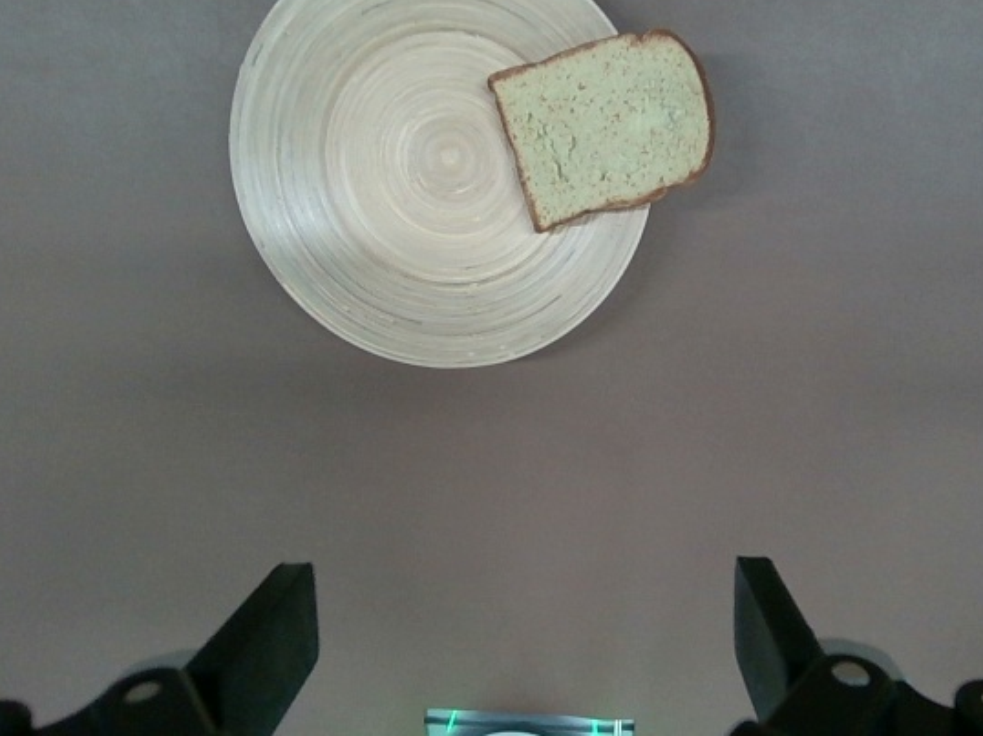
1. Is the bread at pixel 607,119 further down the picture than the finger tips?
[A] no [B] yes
[A] no
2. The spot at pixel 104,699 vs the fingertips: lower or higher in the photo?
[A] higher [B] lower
[B] lower
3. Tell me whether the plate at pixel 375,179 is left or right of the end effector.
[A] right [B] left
[B] left
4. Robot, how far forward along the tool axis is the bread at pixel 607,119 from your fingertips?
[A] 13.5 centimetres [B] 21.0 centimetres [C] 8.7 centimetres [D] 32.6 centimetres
[D] 32.6 centimetres
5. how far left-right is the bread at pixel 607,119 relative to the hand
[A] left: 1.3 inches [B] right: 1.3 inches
[B] right: 1.3 inches
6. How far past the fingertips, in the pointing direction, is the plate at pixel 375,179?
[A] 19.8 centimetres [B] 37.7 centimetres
[B] 37.7 centimetres
